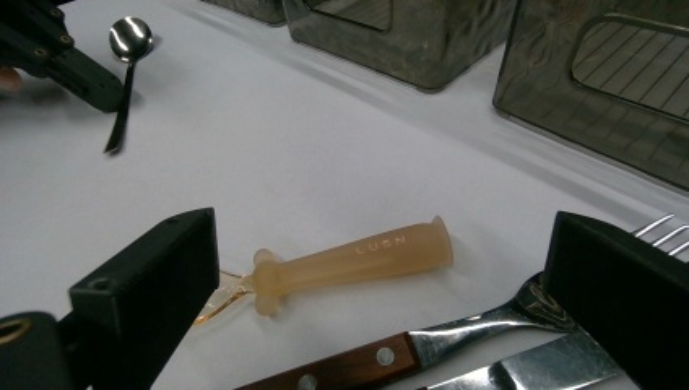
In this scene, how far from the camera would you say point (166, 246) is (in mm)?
70

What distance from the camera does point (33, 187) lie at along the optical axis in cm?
21.0

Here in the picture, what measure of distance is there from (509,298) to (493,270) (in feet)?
0.040

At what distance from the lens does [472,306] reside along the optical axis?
0.132 meters

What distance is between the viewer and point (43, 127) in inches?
10.01

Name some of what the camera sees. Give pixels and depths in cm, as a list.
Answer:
- metal spoon (127,49): 30.6 cm
- wood-handled cutlery (366,363): 11.5 cm
- amber spoon (358,259): 13.7 cm

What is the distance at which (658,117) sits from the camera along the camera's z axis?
143 millimetres

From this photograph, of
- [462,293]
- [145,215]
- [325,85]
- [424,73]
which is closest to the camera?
[462,293]

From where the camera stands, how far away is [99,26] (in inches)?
14.87

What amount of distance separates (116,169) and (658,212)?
0.916 ft

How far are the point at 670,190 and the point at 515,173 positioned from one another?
6.3cm

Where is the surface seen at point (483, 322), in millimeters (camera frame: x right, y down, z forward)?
(50, 46, 126)

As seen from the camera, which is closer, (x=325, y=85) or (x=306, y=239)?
(x=306, y=239)

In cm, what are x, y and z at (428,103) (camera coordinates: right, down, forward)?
(5.2, -5.6, 21.7)

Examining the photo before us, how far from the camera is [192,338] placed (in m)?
0.136

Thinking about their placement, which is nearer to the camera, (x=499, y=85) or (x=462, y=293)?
(x=462, y=293)

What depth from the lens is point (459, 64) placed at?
0.223 m
